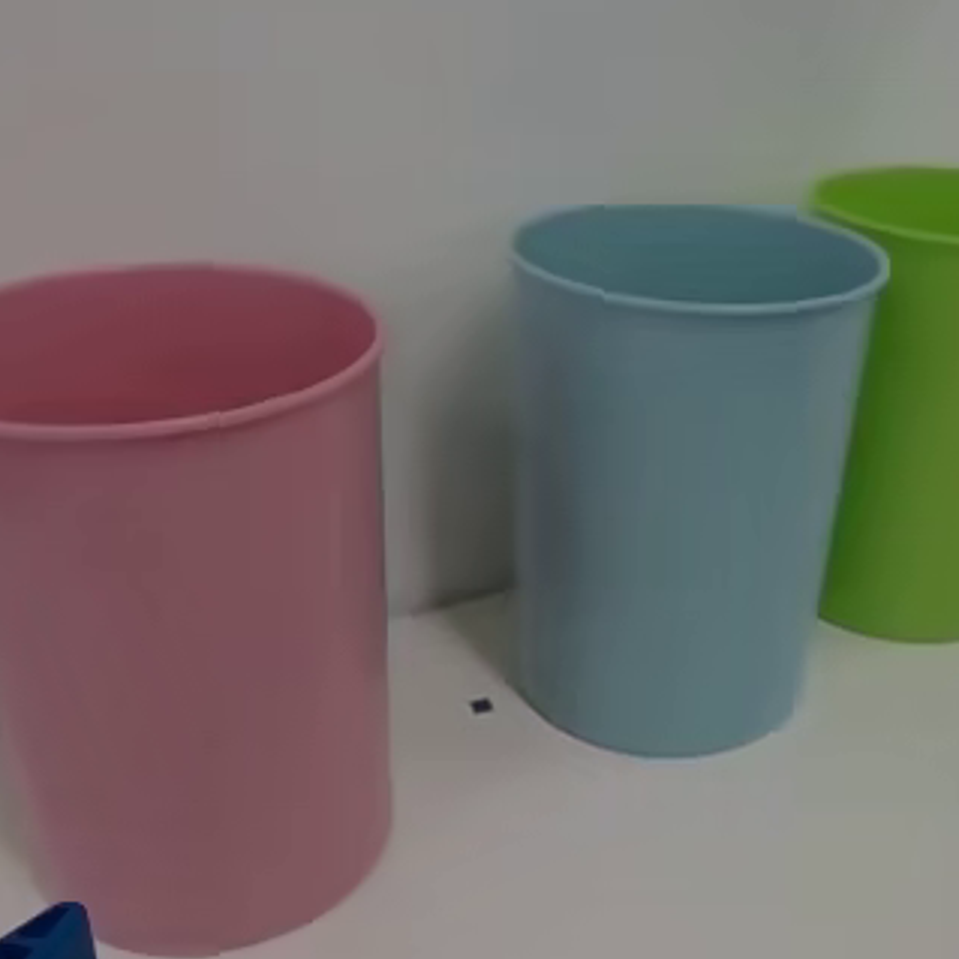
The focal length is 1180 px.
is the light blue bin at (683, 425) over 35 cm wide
nope
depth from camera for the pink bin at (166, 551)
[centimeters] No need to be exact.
Around 36 cm.
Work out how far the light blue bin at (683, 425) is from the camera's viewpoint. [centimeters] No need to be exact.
Roughly 47 cm.
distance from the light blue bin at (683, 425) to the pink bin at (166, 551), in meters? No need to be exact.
My estimate is 0.21 m.
